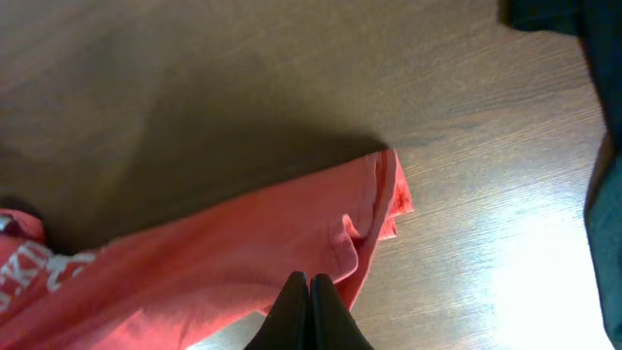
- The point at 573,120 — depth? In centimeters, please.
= 31.1
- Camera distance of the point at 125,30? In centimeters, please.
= 39.6
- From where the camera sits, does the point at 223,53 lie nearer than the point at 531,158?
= no
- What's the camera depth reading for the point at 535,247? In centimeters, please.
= 32.9
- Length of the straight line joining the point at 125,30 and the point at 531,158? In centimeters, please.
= 49.5
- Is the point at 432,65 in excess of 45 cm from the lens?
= no
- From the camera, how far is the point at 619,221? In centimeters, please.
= 30.6
